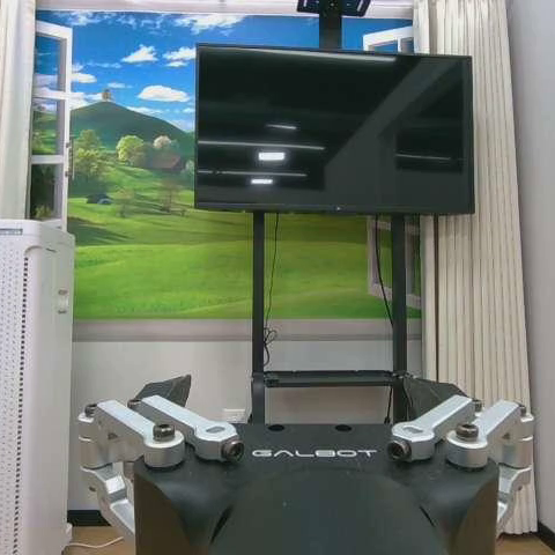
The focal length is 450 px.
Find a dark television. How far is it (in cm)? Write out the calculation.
Position in the image: (334, 130)
Opposite edges: (195, 126), (471, 135)
Size in the image = sqrt((471 - 195)^2 + (135 - 126)^2) = 276 px
Physical size ≈ 94.2 cm
Depth = focal length * physical size / size in the image = 450 * 94.2 / 276 = 153.6 cm
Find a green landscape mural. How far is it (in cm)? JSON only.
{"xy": [145, 231], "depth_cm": 173.2}
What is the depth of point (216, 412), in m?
1.72
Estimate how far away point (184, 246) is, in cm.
173.6
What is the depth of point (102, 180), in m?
1.73
